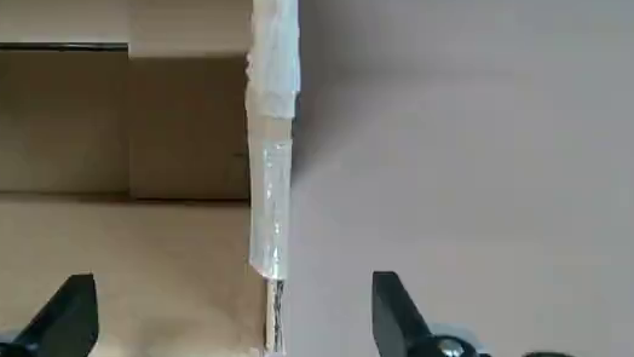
### Under 0.2 m from my fingertips to the box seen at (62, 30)? Reply YES or NO.
NO

